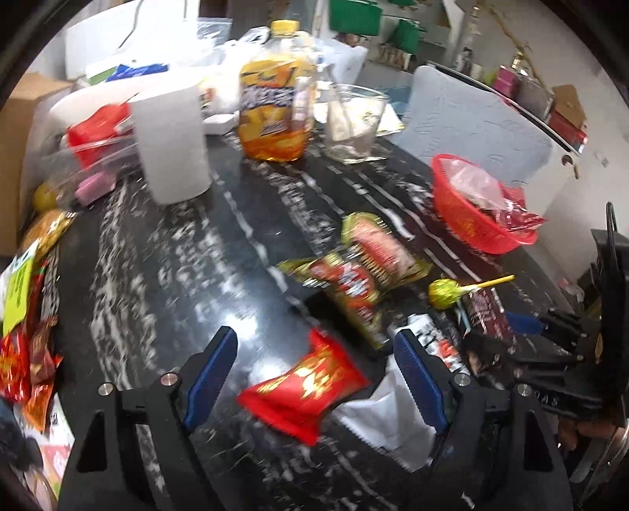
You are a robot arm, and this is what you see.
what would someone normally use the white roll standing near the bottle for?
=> it's normally used for wiping up spills and drying hands.
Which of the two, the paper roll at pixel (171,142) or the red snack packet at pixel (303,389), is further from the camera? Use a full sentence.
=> Between the red snack packet at pixel (303,389) and the paper roll at pixel (171,142), the one that lies farther from the camera is the paper roll.
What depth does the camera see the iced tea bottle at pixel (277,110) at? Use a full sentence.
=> The range from the camera to the iced tea bottle at pixel (277,110) is 24.1 cm.
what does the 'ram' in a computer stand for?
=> random access memory
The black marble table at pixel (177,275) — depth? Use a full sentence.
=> From the lens, the black marble table at pixel (177,275) is about 18.0 cm away.
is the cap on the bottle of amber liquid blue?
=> no, the cap on that bottle is yellow.
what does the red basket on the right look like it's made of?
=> plastic
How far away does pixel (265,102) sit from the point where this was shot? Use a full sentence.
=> As far as I can tell, pixel (265,102) is 23.4 cm from the camera.
